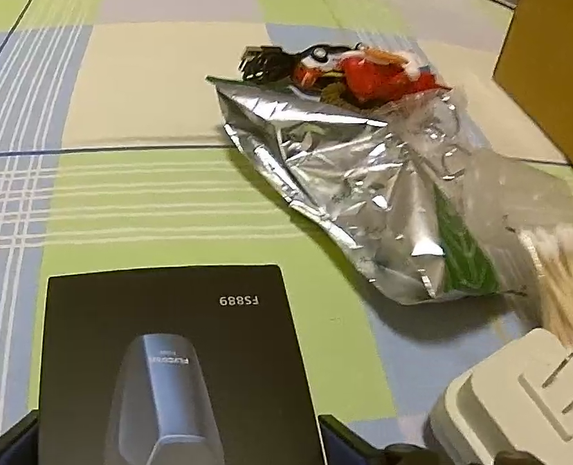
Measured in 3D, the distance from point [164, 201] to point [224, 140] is 64 millimetres.
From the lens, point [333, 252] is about 254 millimetres away.
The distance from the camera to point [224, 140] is 301 millimetres.
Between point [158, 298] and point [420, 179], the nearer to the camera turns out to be point [158, 298].
